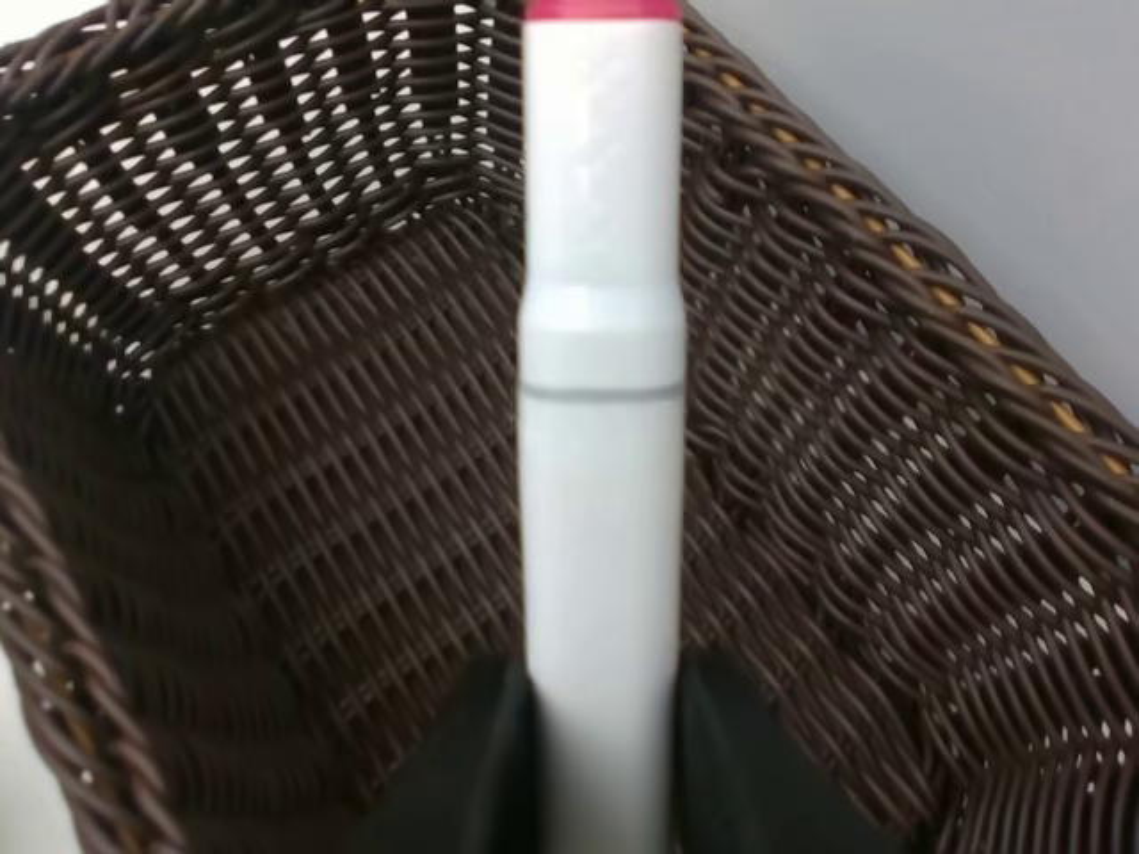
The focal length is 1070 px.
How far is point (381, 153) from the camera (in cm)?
31.1
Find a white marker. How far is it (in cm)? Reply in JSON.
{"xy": [602, 306], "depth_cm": 9.4}
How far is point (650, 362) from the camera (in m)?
0.10
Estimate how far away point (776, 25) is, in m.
0.34
